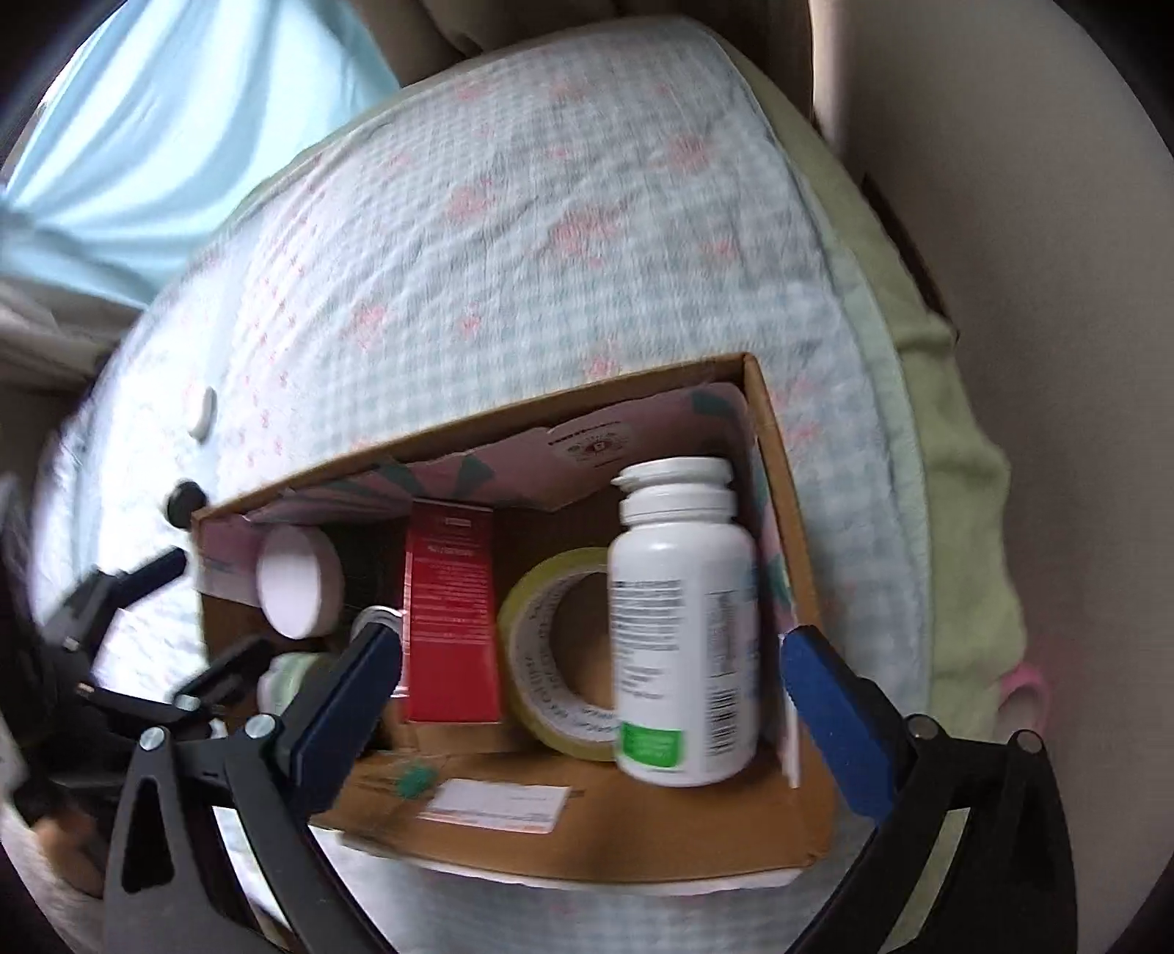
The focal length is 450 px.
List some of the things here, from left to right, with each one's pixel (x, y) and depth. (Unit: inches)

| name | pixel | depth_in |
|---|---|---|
| small white object | [300, 583] | 8.5 |
| red box | [451, 660] | 6.9 |
| small white object | [494, 806] | 6.5 |
| yellow tape roll | [538, 696] | 7.8 |
| cardboard box | [613, 827] | 5.5 |
| white pill bottle | [682, 575] | 5.1 |

